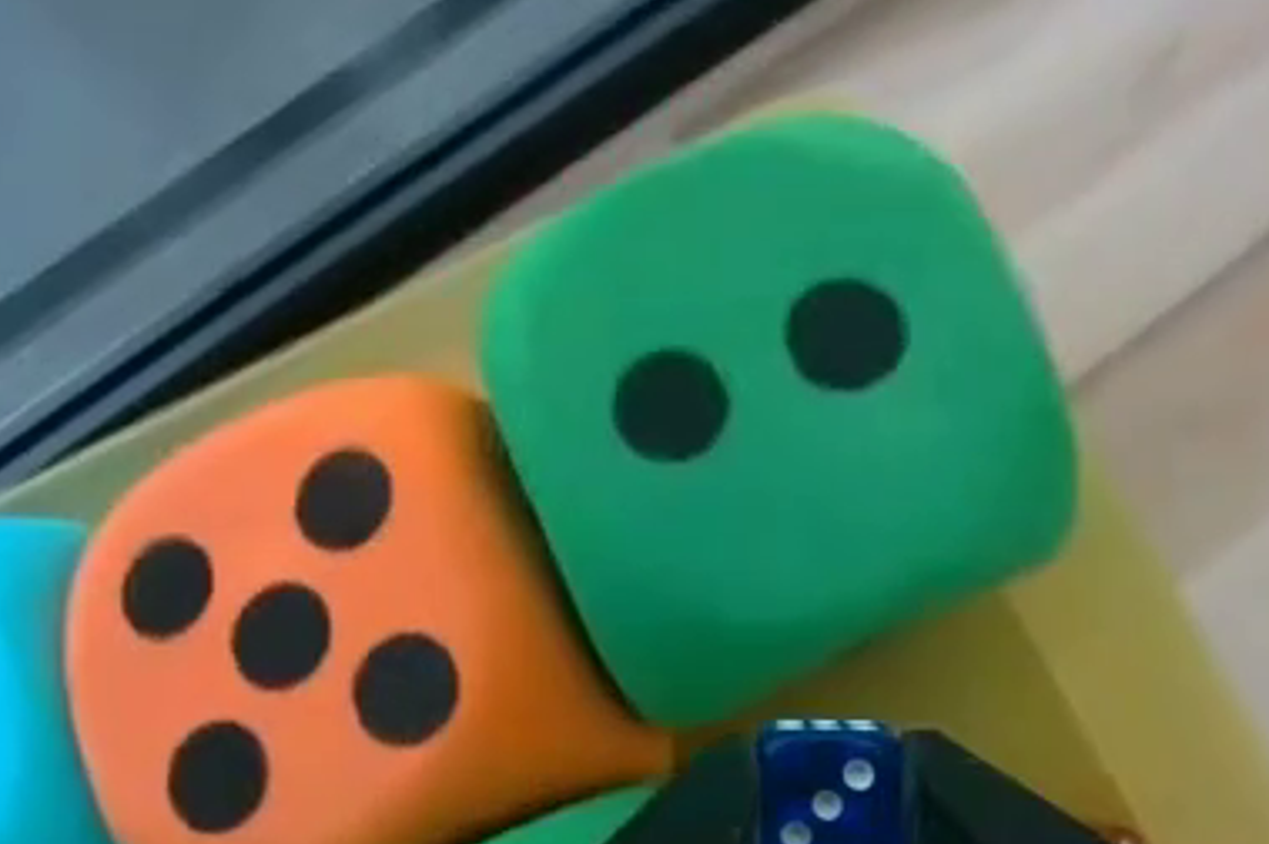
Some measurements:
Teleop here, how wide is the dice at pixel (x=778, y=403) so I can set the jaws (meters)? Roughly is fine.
0.08 m
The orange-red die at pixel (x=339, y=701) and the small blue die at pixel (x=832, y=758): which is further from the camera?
the orange-red die
